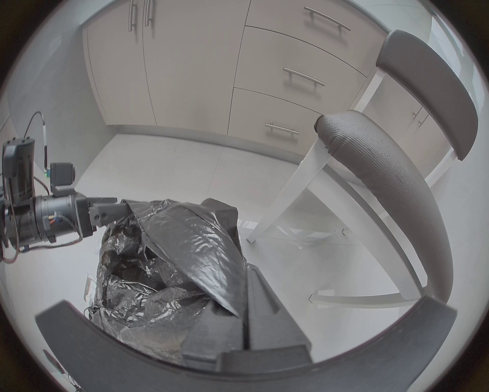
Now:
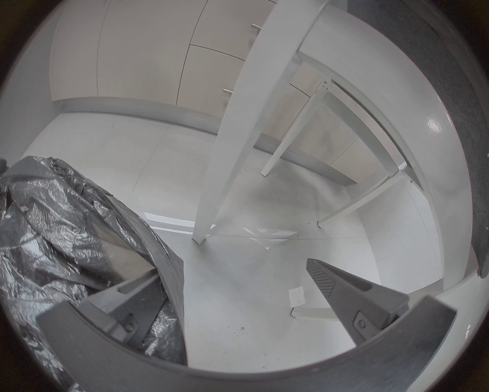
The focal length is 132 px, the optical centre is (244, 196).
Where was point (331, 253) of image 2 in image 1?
[352, 257]
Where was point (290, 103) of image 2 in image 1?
hidden
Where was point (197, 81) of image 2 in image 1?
[244, 117]
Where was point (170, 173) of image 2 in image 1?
[229, 191]
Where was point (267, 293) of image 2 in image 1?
[294, 280]
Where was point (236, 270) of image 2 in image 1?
[274, 262]
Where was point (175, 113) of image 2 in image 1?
[225, 138]
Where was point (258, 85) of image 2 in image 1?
[292, 194]
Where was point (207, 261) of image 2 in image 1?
[256, 254]
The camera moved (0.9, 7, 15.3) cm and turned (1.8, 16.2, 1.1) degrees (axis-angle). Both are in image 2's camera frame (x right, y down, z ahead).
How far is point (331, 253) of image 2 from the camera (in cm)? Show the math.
Same point in image 1: (352, 257)
Lens distortion: too large to triangulate
Depth ≈ 47.0 cm
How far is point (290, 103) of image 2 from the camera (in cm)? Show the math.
Same point in image 1: hidden, so can't triangulate
Depth ≈ 41.8 cm
